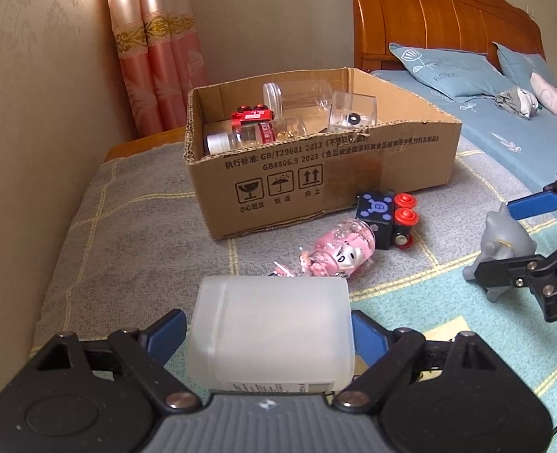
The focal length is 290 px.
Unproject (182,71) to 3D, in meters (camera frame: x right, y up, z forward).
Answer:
(-0.235, 0.391, 0.633)

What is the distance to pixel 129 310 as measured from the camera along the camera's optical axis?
19.3 cm

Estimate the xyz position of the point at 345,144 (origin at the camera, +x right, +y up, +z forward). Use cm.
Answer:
(5.1, 6.2, 21.3)

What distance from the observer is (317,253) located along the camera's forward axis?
19.5cm

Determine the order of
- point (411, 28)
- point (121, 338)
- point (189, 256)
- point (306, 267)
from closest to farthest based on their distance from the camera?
point (121, 338)
point (306, 267)
point (189, 256)
point (411, 28)

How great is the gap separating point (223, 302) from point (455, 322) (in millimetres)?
157

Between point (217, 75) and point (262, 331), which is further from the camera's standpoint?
point (217, 75)

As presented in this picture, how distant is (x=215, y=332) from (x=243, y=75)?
52.26 inches

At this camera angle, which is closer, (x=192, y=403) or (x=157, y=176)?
(x=192, y=403)

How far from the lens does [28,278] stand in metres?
0.195

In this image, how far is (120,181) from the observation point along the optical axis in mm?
327

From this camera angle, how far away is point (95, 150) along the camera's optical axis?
0.410 metres

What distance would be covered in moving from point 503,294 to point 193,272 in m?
0.250

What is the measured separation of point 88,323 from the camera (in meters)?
0.183

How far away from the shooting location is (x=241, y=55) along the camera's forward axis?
1153mm

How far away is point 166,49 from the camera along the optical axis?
20.55 inches

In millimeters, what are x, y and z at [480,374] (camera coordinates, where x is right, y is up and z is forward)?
(54, -38, 57)

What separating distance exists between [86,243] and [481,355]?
316 millimetres

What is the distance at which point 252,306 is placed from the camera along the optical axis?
13.2 cm

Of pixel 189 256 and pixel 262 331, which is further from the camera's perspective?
pixel 189 256

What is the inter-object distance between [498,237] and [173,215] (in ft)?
0.902

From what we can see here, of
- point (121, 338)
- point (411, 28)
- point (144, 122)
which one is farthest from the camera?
point (411, 28)

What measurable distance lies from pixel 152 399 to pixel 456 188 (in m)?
0.330
